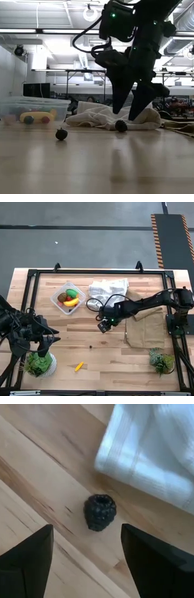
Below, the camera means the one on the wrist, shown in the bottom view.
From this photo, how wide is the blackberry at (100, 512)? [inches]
approximately 0.8 inches
